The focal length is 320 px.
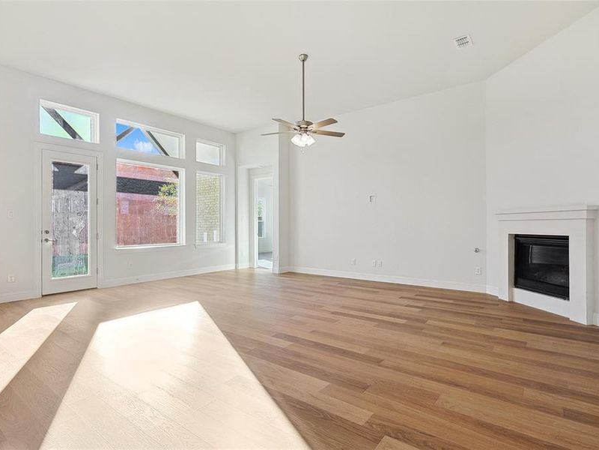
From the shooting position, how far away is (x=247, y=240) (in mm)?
8683

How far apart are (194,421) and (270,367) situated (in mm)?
789

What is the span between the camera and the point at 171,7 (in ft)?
11.4

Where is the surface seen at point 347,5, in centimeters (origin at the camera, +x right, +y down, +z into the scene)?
(52, -235, 342)

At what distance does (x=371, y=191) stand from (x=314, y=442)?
5.30 meters

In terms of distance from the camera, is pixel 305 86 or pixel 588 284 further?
pixel 305 86

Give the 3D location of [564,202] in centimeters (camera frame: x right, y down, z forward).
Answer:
(335, -28, 395)

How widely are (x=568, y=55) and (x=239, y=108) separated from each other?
5276 mm

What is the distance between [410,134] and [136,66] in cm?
467

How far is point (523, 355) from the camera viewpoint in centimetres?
272

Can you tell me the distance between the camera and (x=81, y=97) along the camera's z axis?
5.59 m

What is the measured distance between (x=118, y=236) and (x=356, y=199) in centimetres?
474

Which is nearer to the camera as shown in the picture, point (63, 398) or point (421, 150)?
point (63, 398)

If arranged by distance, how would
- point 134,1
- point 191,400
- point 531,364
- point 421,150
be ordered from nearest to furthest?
point 191,400 < point 531,364 < point 134,1 < point 421,150

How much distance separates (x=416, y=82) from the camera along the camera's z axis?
5245 millimetres

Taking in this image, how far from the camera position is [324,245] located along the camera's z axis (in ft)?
23.6

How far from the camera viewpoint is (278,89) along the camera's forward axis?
5.58 metres

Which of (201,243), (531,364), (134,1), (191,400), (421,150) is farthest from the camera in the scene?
(201,243)

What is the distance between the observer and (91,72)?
4.99 meters

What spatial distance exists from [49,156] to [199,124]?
3.13 m

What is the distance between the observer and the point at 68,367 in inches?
103

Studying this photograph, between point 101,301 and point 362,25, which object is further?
point 101,301

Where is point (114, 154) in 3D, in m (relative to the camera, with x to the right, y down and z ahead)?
(-3.46, -1.31, 6.09)
